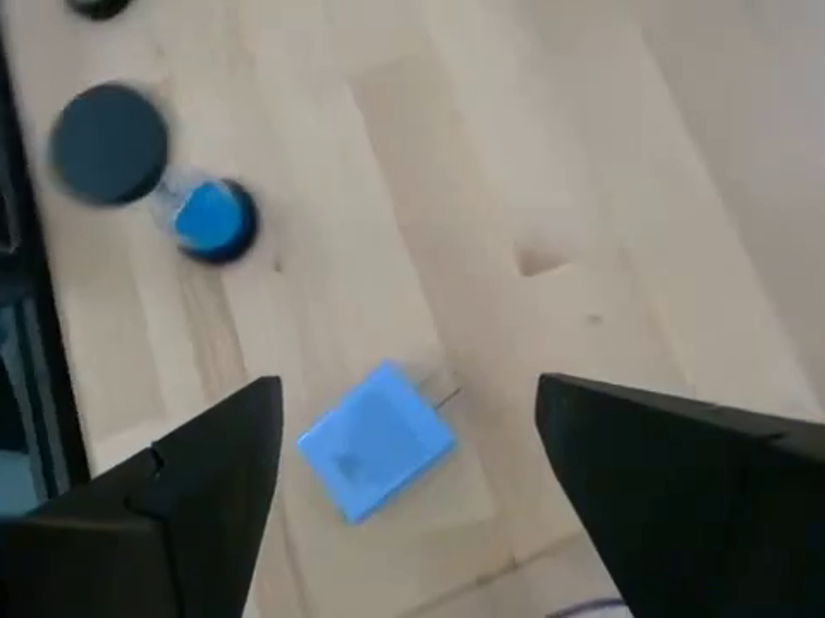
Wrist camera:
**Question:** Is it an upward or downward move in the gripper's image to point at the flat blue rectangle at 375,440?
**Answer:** down

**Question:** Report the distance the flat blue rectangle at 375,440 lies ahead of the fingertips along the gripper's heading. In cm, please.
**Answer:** 9.9

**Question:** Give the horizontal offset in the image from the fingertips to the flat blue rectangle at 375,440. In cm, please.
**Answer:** 0.6 to the left

